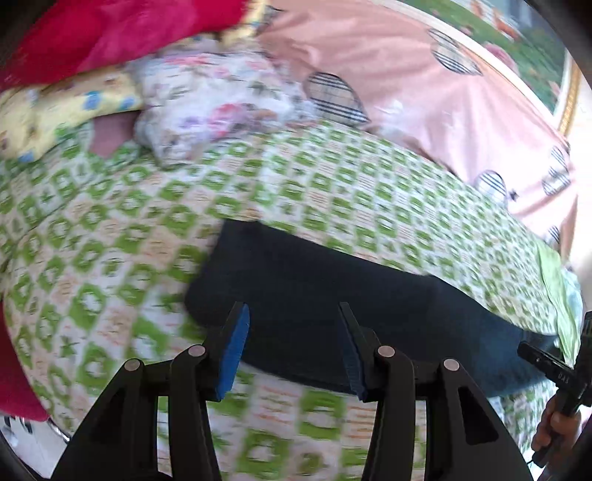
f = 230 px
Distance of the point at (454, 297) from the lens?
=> 26.1 centimetres
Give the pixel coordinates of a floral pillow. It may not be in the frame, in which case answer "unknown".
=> (221, 104)
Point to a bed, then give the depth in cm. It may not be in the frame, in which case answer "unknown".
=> (110, 222), 21.8 centimetres
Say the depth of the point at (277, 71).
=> 44.4 centimetres
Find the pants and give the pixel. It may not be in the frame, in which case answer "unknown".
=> (333, 296)
